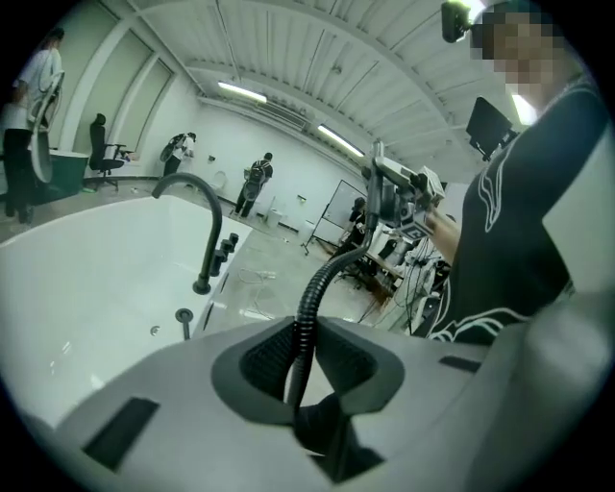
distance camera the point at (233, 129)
2.95m
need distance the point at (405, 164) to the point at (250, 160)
3.79m
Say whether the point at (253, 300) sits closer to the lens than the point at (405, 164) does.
Yes
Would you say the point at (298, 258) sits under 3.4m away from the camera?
Yes
